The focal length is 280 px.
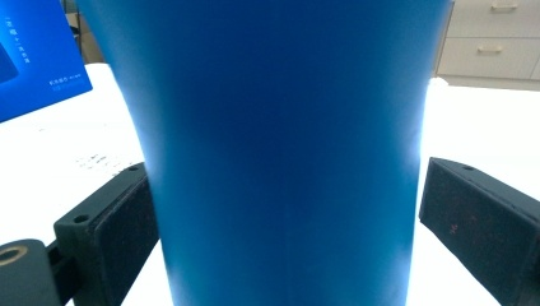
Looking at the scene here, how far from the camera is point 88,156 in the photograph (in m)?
0.265

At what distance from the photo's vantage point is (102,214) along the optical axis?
0.210ft

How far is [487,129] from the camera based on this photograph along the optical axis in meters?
0.264

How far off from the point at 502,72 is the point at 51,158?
7.607 feet

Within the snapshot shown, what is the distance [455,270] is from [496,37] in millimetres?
2169

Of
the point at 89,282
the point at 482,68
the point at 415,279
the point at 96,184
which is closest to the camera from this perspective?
the point at 89,282

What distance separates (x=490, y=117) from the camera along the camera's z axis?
0.284 meters

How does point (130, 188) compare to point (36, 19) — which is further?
point (36, 19)

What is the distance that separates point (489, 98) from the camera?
1.083ft

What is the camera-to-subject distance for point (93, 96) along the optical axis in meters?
0.429

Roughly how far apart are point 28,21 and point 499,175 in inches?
21.44

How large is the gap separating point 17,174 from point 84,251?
0.262 meters

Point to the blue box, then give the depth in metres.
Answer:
(32, 58), 0.372 metres

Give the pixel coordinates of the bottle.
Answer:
[287, 128]

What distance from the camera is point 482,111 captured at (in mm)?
299

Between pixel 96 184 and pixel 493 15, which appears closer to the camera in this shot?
pixel 96 184

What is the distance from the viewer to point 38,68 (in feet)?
1.247

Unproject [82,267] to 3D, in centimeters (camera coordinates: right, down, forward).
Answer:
(-4.1, 2.5, 6.0)

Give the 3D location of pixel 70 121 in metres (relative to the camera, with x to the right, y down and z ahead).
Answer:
(-0.248, -0.038, 0.343)
